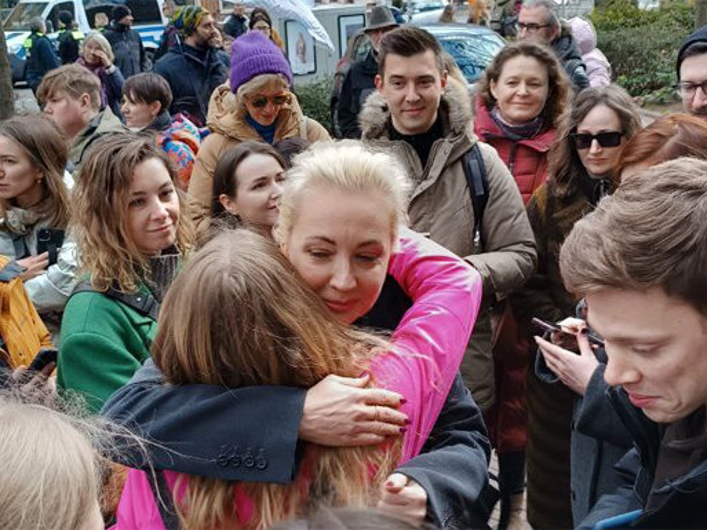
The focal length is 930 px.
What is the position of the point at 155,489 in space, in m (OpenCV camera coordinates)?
(-0.40, 0.45, 1.86)

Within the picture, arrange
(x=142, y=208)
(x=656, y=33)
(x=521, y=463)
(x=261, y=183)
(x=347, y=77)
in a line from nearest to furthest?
1. (x=142, y=208)
2. (x=261, y=183)
3. (x=521, y=463)
4. (x=347, y=77)
5. (x=656, y=33)

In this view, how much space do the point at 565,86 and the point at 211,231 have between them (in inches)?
86.6

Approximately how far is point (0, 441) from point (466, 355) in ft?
8.03

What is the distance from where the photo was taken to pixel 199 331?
68.0 inches

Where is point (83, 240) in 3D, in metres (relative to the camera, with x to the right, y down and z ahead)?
(-0.84, -0.08, 2.90)

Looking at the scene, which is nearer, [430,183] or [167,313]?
[167,313]

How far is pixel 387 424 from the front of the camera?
177cm

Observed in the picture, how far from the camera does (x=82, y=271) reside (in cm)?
282

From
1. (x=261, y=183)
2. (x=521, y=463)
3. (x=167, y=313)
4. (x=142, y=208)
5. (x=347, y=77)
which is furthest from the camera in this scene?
(x=347, y=77)

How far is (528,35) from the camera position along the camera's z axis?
7.27 meters

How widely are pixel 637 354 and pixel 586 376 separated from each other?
1.77 ft

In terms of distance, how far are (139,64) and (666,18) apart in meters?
10.5

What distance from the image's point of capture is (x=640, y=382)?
6.13 feet

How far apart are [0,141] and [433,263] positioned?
2.61 meters

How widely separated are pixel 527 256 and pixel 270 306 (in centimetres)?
215

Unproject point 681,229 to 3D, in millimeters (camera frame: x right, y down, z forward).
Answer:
(638, -70, 1817)

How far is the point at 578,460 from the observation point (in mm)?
2448

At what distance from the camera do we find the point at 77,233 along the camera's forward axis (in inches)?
117

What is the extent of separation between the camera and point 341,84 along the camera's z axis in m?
7.66

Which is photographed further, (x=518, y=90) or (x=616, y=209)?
(x=518, y=90)

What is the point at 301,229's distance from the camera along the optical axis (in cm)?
216

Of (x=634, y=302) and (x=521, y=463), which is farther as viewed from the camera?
(x=521, y=463)
